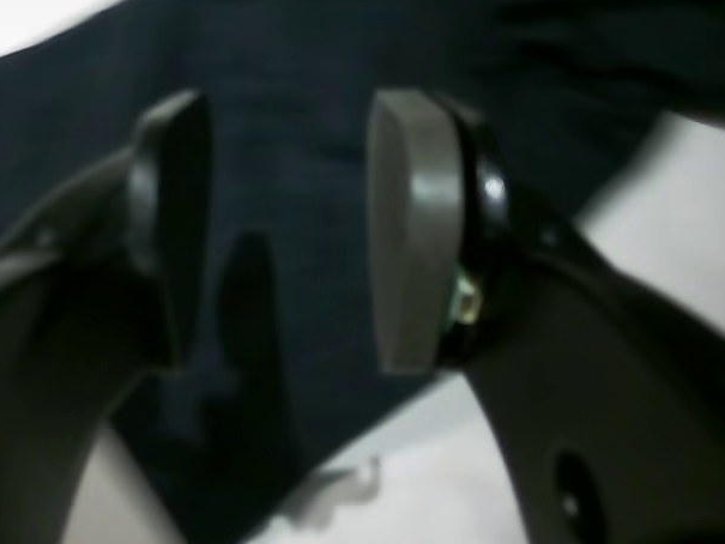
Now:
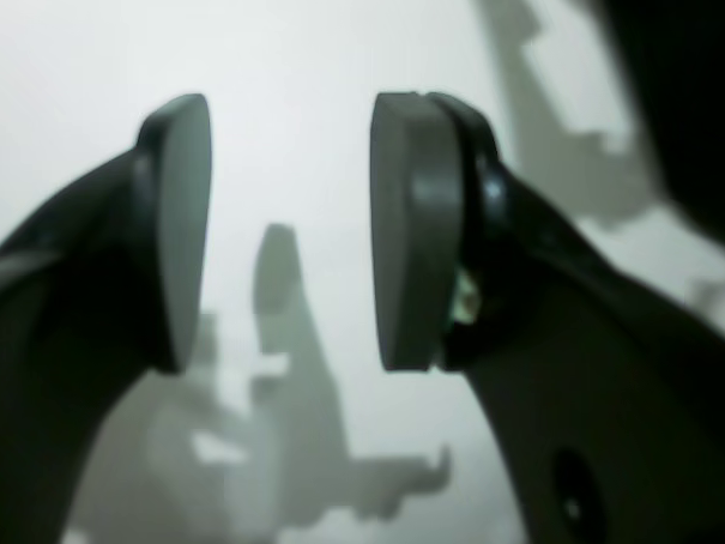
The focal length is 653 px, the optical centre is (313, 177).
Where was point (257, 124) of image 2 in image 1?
hidden
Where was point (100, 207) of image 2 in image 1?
on the gripper
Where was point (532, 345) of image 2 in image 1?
on the gripper
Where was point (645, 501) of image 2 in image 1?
on the gripper
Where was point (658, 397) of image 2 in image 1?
on the gripper
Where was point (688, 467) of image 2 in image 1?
on the gripper
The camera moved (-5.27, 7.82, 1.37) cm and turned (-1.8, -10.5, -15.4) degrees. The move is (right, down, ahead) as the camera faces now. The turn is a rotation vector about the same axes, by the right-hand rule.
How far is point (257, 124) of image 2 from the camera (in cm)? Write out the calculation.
In image 1: hidden, so can't triangulate
Depth: about 24.5 cm
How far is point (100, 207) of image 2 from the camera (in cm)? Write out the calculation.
In image 1: it moves with the camera, so can't triangulate
Depth: about 8.6 cm
